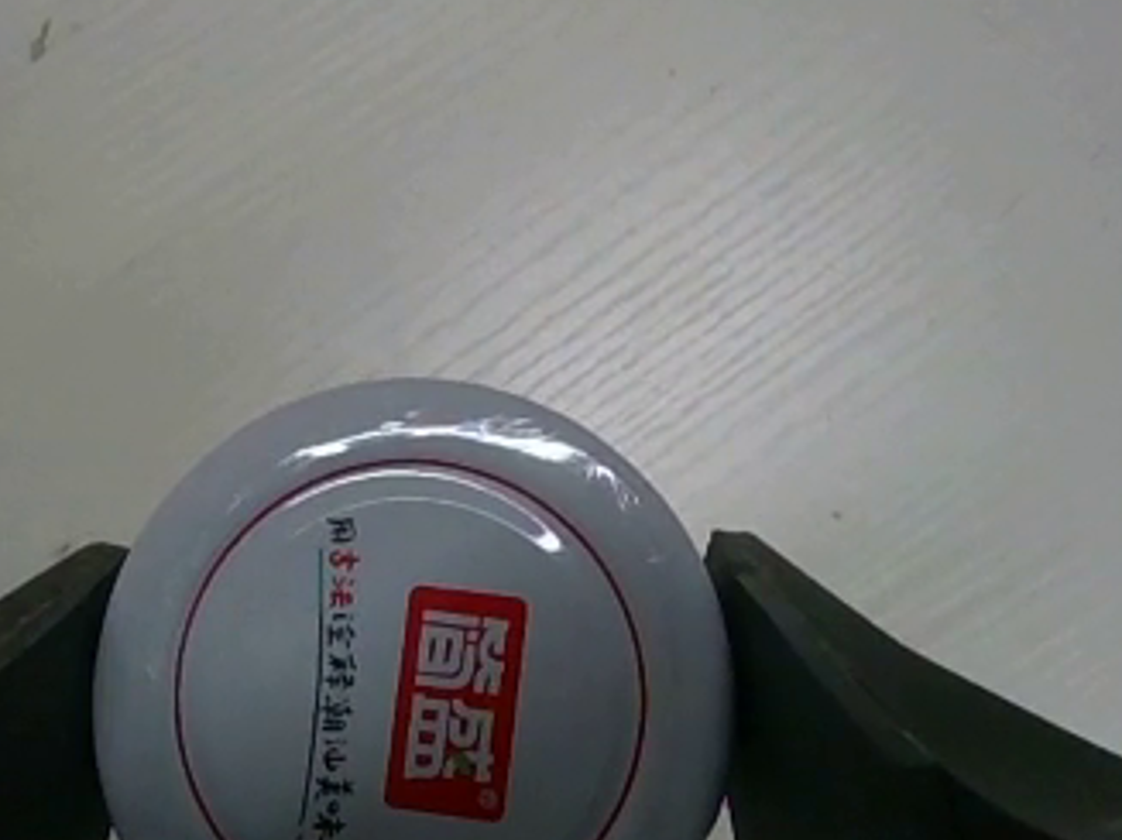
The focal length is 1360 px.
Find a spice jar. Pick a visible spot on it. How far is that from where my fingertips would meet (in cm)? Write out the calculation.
Where the fingertips would meet: at (421, 572), depth ~ 14.9 cm
Spice jar: at (416, 694), depth ~ 11.6 cm
Forward = object depth - fingertip depth = 11.6 - 14.9 = -3.3 cm
Right of the fingertips ~ 0.1 cm
Down from the fingertips ~ 0.6 cm
Total distance = sqrt(forward**2 + right**2 + down**2) = sqrt((-3.3)**2 + 0.1**2 + 0.6**2) = 3.4 cm
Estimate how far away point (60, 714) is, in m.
0.117
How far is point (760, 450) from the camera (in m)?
0.220
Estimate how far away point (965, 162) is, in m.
0.225
